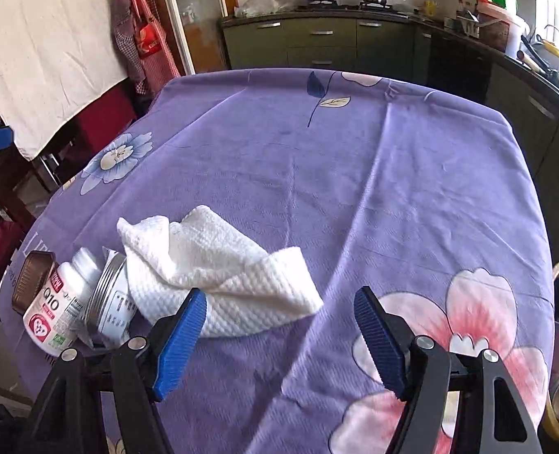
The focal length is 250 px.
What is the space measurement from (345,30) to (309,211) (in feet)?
5.41

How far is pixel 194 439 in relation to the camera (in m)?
0.10

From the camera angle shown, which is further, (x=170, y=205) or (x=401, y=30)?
(x=401, y=30)

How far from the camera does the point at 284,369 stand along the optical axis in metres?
0.12

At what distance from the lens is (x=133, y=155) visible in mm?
295

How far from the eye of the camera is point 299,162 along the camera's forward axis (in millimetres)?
230

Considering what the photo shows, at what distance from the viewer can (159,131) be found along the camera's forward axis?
1.083ft

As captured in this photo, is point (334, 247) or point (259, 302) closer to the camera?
point (259, 302)

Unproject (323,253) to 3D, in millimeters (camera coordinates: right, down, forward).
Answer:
(29, 18, 165)

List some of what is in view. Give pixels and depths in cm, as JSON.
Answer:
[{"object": "crushed can", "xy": [114, 300], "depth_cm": 12.3}]

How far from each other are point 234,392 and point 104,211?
0.23 meters

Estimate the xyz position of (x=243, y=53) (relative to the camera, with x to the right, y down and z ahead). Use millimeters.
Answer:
(-242, -1188, 1412)

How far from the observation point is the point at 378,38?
1.20m

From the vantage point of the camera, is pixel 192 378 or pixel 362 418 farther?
pixel 192 378

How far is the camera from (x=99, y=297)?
0.12 metres

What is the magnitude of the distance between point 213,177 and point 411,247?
0.18 metres

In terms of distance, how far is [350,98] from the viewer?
0.32m

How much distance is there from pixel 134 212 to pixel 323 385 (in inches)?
8.60
